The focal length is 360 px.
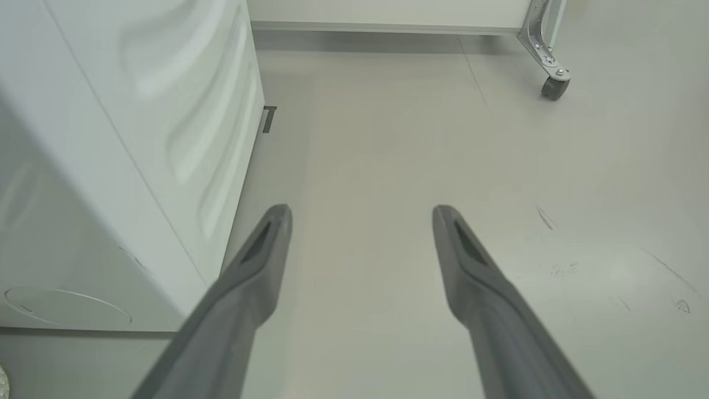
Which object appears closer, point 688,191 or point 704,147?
point 688,191

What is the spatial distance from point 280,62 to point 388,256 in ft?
1.93

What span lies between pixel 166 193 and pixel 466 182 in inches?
17.33

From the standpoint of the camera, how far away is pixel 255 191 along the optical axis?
55.8 centimetres

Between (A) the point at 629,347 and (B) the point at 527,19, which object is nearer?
(A) the point at 629,347

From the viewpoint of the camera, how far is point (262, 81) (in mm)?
791

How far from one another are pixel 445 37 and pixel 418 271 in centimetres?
72.9

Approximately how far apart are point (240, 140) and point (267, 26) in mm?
405

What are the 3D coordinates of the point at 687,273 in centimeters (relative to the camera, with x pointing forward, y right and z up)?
(47.3, 44.1, -9.8)

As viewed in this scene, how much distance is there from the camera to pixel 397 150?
2.085ft

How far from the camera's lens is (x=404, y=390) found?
1.209 feet

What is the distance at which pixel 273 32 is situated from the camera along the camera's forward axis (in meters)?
0.97

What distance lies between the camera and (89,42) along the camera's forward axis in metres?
0.21

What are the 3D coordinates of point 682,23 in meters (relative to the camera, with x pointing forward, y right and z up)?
(1.099, 1.003, 0.540)

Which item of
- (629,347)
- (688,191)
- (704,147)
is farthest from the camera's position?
(704,147)

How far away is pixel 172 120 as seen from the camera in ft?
1.03

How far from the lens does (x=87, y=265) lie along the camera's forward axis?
262mm

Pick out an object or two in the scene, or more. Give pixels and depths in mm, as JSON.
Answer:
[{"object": "washing machine", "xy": [97, 103], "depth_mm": 215}, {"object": "caster", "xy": [554, 85], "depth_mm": 733}]
